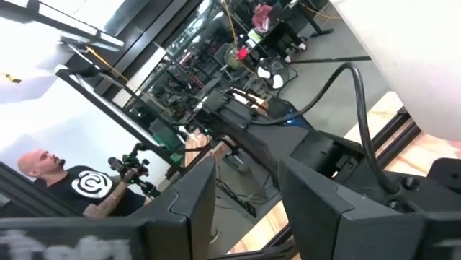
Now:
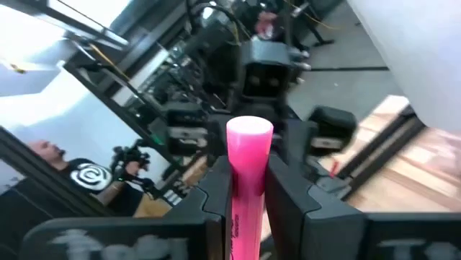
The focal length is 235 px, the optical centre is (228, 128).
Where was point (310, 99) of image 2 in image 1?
[309, 92]
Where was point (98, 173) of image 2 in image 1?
[99, 181]
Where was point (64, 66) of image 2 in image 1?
[58, 74]
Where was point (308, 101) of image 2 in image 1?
[307, 95]
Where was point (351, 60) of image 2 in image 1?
[350, 49]
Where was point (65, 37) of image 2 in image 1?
[60, 42]
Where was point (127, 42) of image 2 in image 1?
[122, 43]
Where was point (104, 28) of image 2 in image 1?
[98, 31]
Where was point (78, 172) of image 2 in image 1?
[78, 181]
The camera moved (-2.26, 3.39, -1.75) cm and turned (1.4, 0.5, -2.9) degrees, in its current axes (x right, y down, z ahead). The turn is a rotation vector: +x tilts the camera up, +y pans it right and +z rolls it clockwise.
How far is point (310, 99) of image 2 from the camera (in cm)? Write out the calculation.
Same point in image 1: (309, 92)
Lens distortion: small
Corrected for the turn = (309, 92) rotated by (-1.4, -0.5, 2.9) degrees = (308, 102)
Parallax in y = 102 - 99 = 3 px, too small to triangulate
Depth by eye ~ 323.1 cm
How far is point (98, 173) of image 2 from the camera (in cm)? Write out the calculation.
Same point in image 1: (99, 181)
Lens distortion: small
Corrected for the turn = (99, 181) rotated by (-1.4, -0.5, 2.9) degrees = (93, 181)
Parallax in y = 181 - 173 = 8 px, too small to triangulate
Depth by eye ~ 164.6 cm
